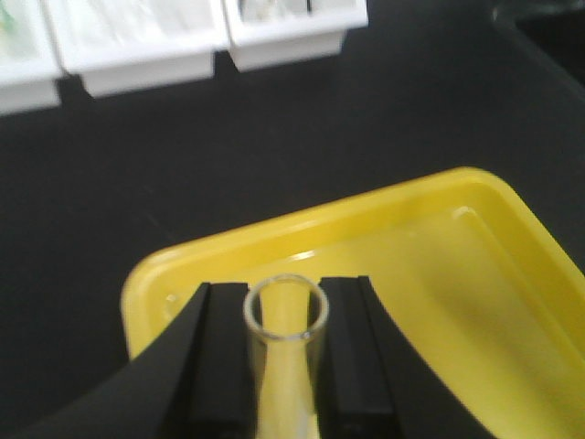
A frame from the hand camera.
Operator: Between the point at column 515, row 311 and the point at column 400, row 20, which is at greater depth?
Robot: point at column 400, row 20
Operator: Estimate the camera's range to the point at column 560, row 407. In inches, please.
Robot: 12.9
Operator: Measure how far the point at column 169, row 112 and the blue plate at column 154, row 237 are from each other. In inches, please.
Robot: Can't see any blue plate.
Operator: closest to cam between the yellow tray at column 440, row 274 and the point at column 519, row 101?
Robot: yellow tray at column 440, row 274
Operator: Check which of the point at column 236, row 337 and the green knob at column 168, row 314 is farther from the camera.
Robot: Not in the image.
